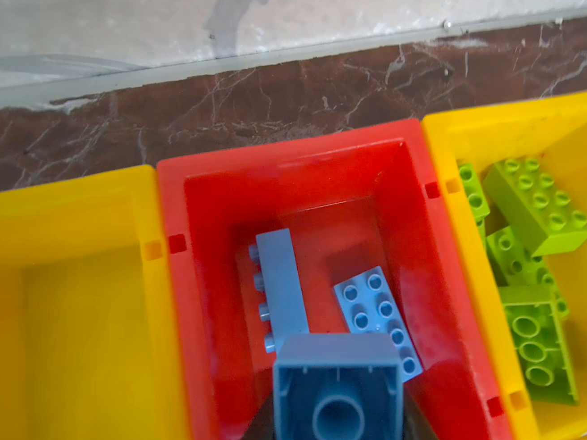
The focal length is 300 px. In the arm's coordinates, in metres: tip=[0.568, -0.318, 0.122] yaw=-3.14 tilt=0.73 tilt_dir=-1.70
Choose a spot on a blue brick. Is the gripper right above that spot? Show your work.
Blue brick: at (338, 435)
Where the gripper would land: (338, 402)
Gap right in the image ≈ -0.002 m
Gap up in the image ≈ -0.002 m
Image right, in the arm's axes = (cos(yaw), sin(yaw)) = (cos(-3.14), sin(-3.14)) = (-1.000, -0.002)
Image up, in the arm's axes = (-sin(yaw), cos(yaw)) = (0.002, -1.000)
Move = gap right × image right + gap up × image up = -0.002 × (-1.000, -0.002) + (-0.002) × (0.002, -1.000) = (0.002, 0.002) m
Target = tip + move = (0.568, -0.318) + (0.002, 0.002) = (0.570, -0.316) m
Distance to move = √(0.002² + 0.002²) = 0.003 m
Lined up (within 0.02 m)? 0.003 < 0.02, so yes
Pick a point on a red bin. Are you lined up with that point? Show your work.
Red bin: at (283, 151)
Where the gripper would land: (338, 402)
Gap right in the image ≈ -0.022 m
Gap up in the image ≈ 0.091 m
Image right, in the arm's axes = (cos(yaw), sin(yaw)) = (cos(-3.14), sin(-3.14)) = (-1.000, -0.002)
Image up, in the arm's axes = (-sin(yaw), cos(yaw)) = (0.002, -1.000)
Move = gap right × image right + gap up × image up = -0.022 × (-1.000, -0.002) + 0.091 × (0.002, -1.000) = (0.022, -0.091) m
Target = tip + move = (0.568, -0.318) + (0.022, -0.091) = (0.590, -0.409) m
Distance to move = √(0.022² + (-0.091)²) = 0.094 m
Lined up (within 0.02 m)? 0.094 ≥ 0.02, so no
